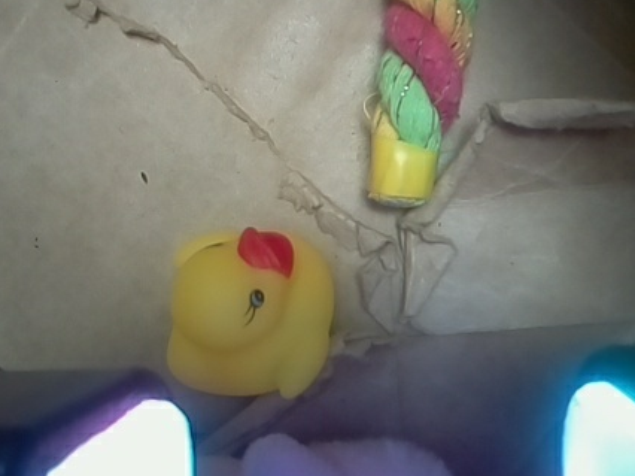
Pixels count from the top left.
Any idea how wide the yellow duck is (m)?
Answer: 0.029 metres
